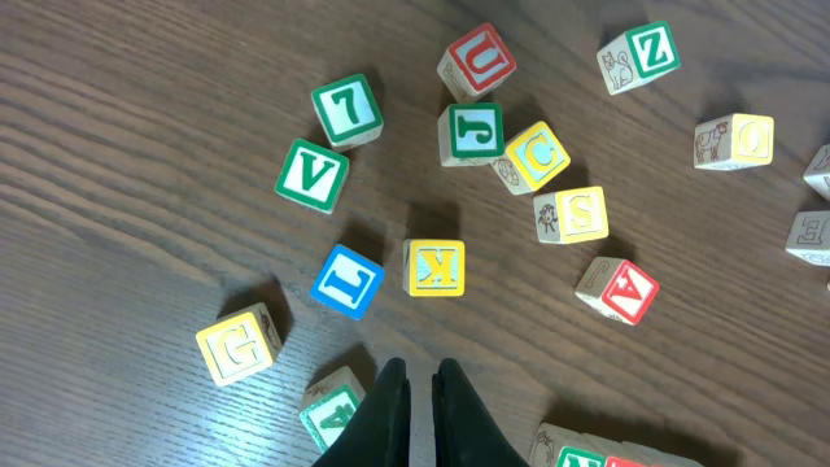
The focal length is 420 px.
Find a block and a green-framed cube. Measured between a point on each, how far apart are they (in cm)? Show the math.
Block: at (240, 344), depth: about 21.1 cm
Green-framed cube: at (315, 169), depth: about 21.6 cm
Difference across the image: about 9.6 cm
Depth difference = 21.6 - 21.1 = 0.5 cm
Distance = sqrt(difference across the image^2 + depth difference^2) = sqrt(9.6^2 + 0.5^2) = 9.6 cm
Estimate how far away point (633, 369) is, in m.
0.279
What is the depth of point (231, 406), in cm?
23.9
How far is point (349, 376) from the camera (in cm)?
23.5
